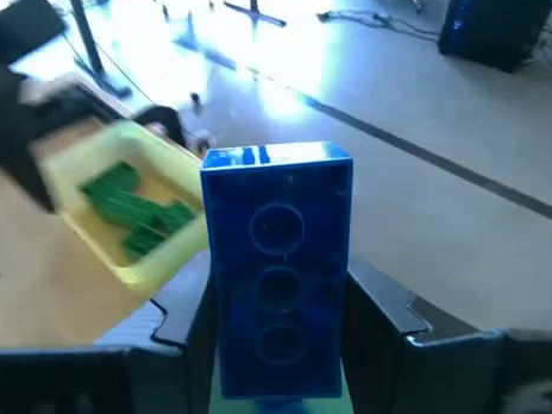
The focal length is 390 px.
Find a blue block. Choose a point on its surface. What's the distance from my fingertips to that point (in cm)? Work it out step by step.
Where the fingertips would meet: pixel (271, 266), depth ≈ 10.9 cm
Blue block: pixel (278, 269), depth ≈ 8.3 cm
Forward = object depth - fingertip depth = 8.3 - 10.9 = -2.6 cm
Right of the fingertips ≈ -0.1 cm
Down from the fingertips ≈ -0.4 cm
Distance = sqrt(forward^2 + right^2 + down^2) = sqrt((-2.6)^2 + (-0.1)^2 + (-0.4)^2) = 2.6 cm
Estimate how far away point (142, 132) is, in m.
0.440
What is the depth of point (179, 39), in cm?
292.7
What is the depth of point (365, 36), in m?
2.726
